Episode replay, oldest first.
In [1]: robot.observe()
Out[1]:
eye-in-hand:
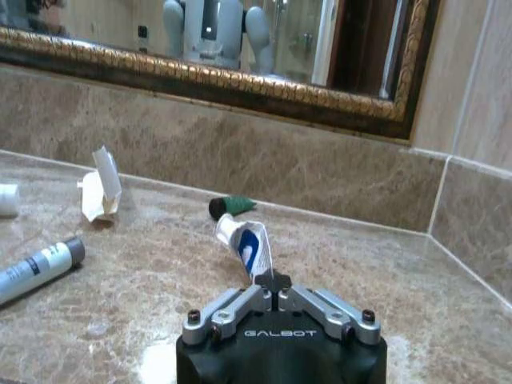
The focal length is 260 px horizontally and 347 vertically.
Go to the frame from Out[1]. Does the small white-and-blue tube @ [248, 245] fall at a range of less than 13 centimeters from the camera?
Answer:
No.
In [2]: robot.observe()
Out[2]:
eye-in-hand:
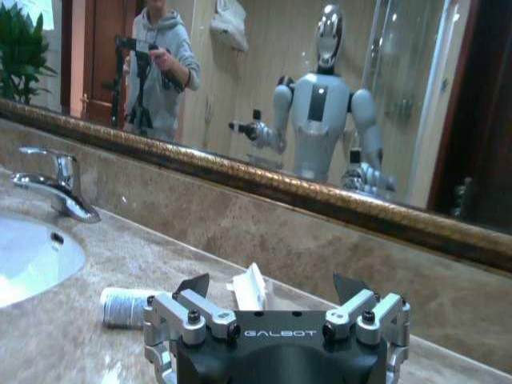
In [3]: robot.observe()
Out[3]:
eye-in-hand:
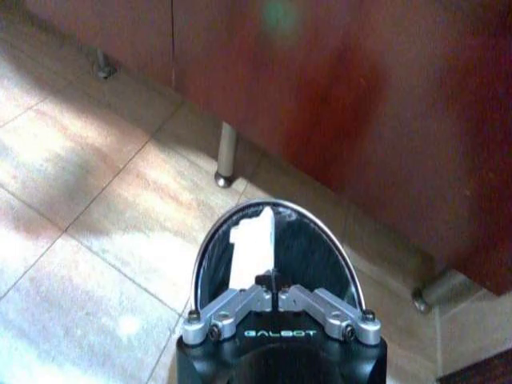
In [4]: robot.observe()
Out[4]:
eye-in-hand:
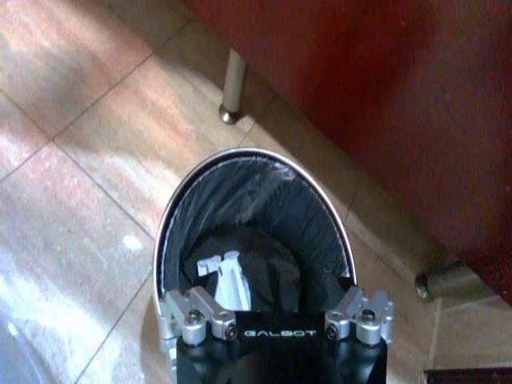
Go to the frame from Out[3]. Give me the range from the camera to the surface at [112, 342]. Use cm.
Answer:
Close to 50.8 centimeters.
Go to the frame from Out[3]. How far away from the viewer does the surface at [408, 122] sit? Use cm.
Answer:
Approximately 43.1 centimeters.
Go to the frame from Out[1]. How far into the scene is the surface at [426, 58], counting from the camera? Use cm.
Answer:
Roughly 45.6 centimeters from the viewpoint.
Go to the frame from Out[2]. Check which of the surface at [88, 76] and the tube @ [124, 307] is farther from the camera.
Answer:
The surface at [88, 76], I'd say.
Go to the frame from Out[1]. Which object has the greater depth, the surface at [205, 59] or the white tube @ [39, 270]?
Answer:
The surface at [205, 59] is further away.
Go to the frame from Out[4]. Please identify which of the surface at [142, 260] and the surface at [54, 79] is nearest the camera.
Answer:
The nearer one is the surface at [142, 260].
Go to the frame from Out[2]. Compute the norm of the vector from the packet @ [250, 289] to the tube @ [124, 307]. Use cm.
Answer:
I'd say 20.5 centimeters.
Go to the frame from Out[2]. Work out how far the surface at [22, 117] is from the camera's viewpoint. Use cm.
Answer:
Its depth is about 79.4 centimeters.
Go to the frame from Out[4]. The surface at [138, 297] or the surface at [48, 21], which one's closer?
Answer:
The surface at [138, 297], it seems.
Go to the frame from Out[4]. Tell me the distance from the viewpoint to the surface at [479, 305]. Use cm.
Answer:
Somewhere near 56.3 centimeters.
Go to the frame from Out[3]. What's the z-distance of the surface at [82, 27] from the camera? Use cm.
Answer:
I'd estimate 61.9 centimeters.
